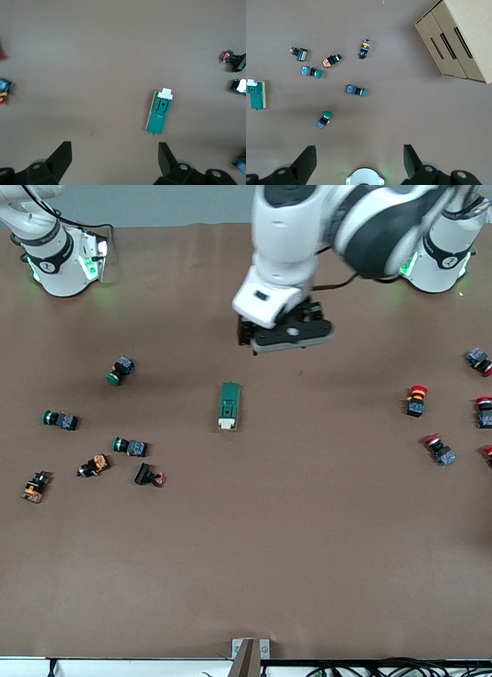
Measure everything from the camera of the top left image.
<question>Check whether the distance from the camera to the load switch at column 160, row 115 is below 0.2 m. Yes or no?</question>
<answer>no</answer>
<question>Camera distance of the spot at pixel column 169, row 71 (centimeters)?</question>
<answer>44.0 cm</answer>
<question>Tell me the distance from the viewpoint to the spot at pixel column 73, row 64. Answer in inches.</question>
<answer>17.4 in</answer>
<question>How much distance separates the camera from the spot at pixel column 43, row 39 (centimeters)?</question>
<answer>43.7 cm</answer>
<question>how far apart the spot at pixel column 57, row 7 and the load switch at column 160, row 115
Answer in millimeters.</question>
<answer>427 mm</answer>
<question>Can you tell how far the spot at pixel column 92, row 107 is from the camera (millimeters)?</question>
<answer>453 mm</answer>
